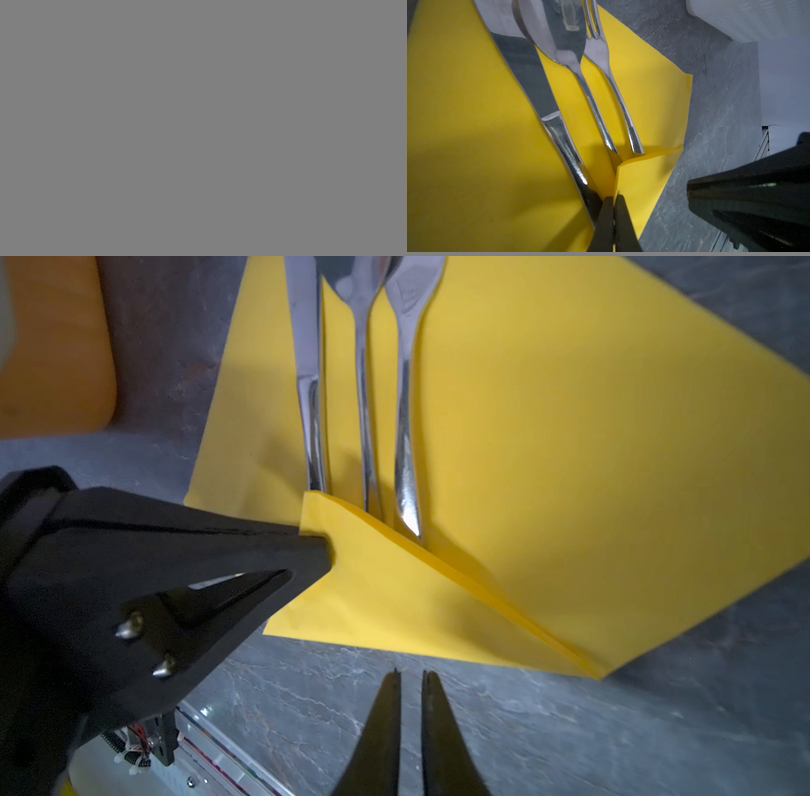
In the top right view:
distance from camera to the spoon at (x=568, y=57) (inches) = 3.4
distance the spoon at (x=568, y=57) to the knife at (x=529, y=72) (inches) = 0.9
depth to the fork at (x=603, y=57) (inches) = 4.0
the knife at (x=529, y=72) z-depth (inches) = 2.9
farther from camera (the spot at pixel (x=494, y=236) vs the spot at pixel (x=661, y=114)) = spot at pixel (x=661, y=114)
